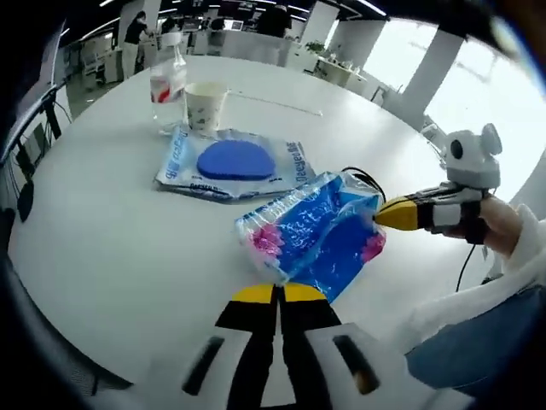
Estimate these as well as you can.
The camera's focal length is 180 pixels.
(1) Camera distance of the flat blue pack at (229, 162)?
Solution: 9.3 inches
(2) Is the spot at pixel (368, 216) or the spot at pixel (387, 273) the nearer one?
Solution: the spot at pixel (368, 216)
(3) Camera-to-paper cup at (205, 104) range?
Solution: 8.6 inches
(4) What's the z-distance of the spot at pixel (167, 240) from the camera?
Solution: 6.5 inches
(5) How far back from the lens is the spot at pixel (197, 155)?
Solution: 9.2 inches
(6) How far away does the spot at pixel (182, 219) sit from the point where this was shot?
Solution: 7.2 inches
